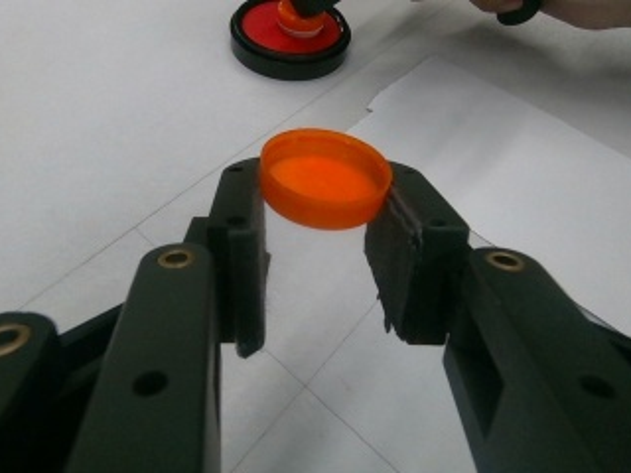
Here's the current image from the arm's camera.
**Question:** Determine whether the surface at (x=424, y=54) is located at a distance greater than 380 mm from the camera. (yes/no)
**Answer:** No

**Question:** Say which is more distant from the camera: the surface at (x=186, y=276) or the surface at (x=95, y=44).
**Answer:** surface at (x=95, y=44)

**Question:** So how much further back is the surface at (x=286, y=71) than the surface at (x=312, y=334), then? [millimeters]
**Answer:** 73

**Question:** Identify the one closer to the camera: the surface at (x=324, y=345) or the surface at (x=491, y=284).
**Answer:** surface at (x=491, y=284)

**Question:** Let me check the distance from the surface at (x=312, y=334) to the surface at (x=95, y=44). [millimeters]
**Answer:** 202

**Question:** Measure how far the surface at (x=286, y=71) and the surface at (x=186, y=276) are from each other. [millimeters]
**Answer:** 183

